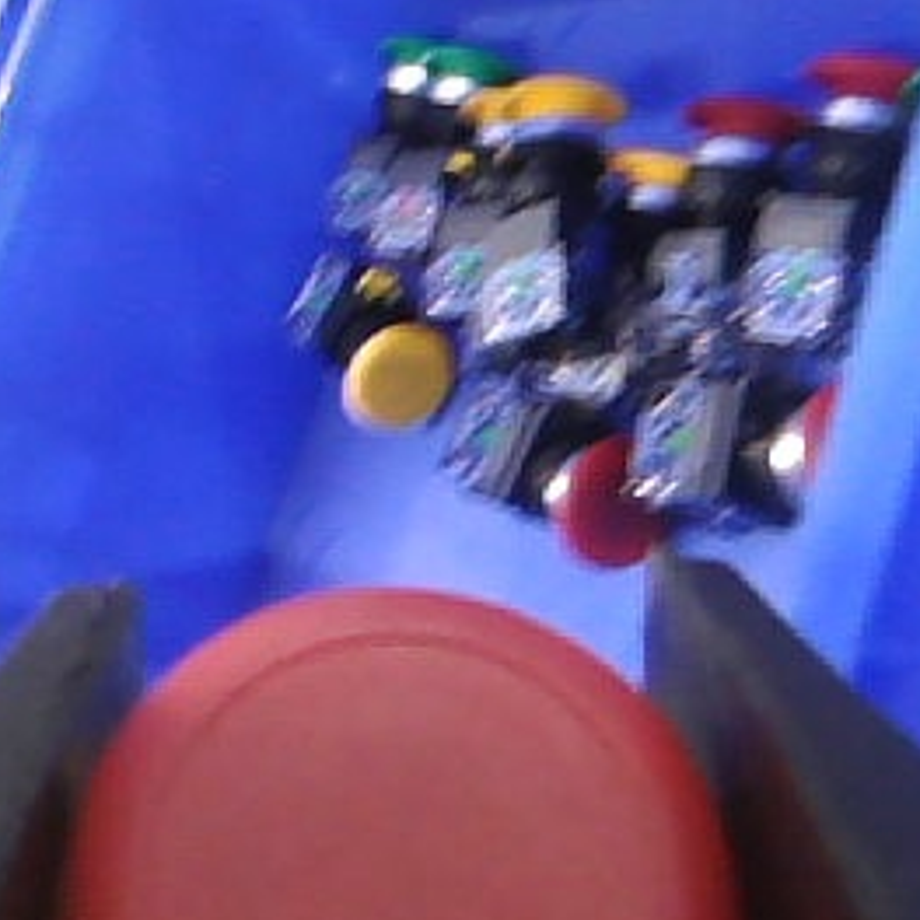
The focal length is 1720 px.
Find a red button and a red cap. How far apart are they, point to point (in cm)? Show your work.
Red button: at (397, 865), depth ≈ 8.9 cm
Red cap: at (606, 526), depth ≈ 48.0 cm
Offset in the image plane ≈ 8.3 cm
Depth offset = 48.0 - 8.9 = 39.1 cm
Total distance = √(offset in the image plane² + depth offset²) = √(8.3² + 39.1²) = 40.0 cm
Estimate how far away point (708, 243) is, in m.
0.47
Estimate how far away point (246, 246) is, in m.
0.64
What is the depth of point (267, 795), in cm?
8.9
